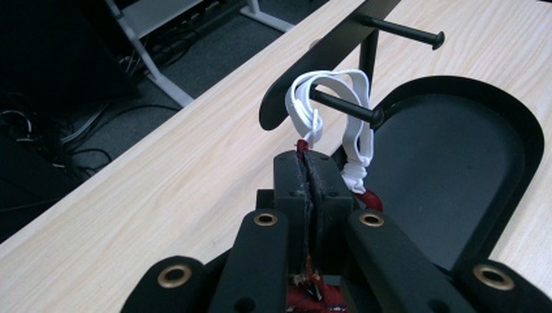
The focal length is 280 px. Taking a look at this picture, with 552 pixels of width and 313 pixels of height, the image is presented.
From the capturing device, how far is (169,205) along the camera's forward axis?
33.1 cm

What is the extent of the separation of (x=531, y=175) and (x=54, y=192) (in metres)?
1.33

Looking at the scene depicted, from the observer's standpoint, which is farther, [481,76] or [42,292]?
[481,76]

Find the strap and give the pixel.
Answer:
(332,89)

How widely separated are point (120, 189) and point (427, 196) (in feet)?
1.18

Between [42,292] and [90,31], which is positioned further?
[90,31]

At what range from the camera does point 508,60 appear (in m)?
0.37

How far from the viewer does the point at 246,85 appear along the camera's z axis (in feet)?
1.42

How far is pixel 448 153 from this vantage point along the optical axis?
1.000ft

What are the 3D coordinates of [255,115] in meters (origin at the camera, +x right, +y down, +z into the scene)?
(-0.028, -0.057, 0.392)

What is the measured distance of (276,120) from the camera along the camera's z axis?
0.372 ft

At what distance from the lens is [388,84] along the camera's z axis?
1.258 feet

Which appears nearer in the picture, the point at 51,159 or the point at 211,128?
the point at 211,128

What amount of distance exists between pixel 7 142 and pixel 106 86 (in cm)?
45.5

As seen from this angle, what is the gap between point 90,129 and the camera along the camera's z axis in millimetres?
1458

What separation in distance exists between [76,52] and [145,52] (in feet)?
1.24

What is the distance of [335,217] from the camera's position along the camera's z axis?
7.9 centimetres

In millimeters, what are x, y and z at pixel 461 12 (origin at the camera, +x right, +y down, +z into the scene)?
(292, -227, 441)
